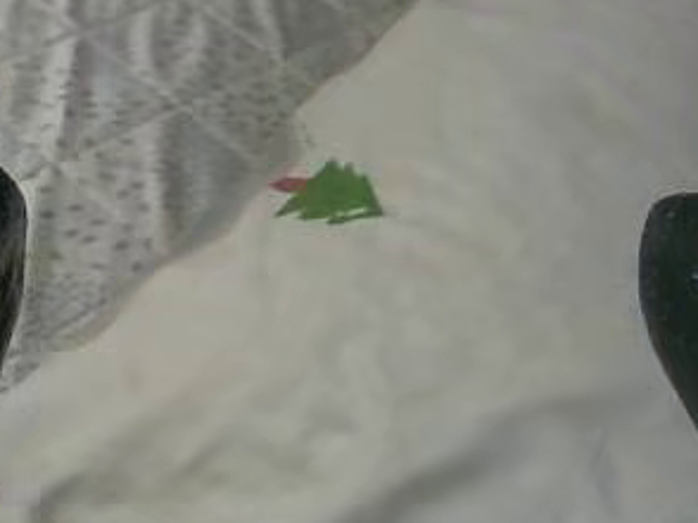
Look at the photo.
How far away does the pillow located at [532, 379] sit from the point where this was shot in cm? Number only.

33.6

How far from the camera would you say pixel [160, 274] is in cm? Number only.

39.8

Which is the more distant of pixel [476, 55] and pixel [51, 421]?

pixel [476, 55]

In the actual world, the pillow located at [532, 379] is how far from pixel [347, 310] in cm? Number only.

6.9

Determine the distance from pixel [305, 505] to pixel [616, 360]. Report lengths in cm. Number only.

11.7

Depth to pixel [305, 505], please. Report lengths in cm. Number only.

33.0

